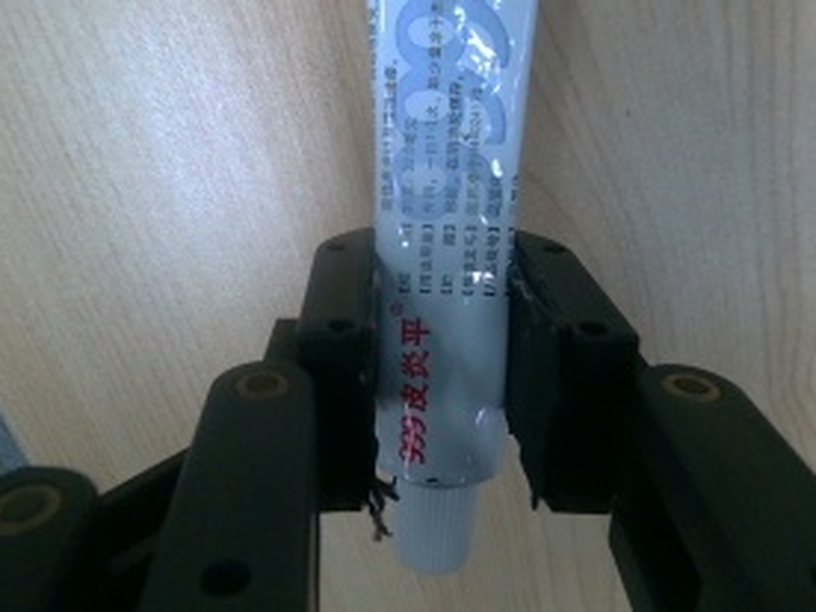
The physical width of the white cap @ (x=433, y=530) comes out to 11mm.
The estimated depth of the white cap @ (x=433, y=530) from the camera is 96mm.
